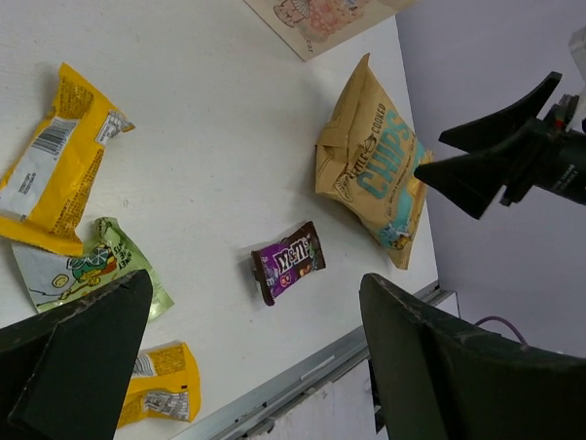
How far does the hand have to reach forward to get level with the bag seen at (368, 156)? -> about 12.0 inches
Is the yellow packet seen at (35, 208) less than 4 inches away from the gripper tips or not? Reply YES or NO. -> NO
Tell the distance of the fingers tips to the green packet seen at (56, 279). -> about 6.9 inches
Looking at the image, how far left or right of the fingertips is the bag seen at (368, 156)? -> right: 5.2 inches
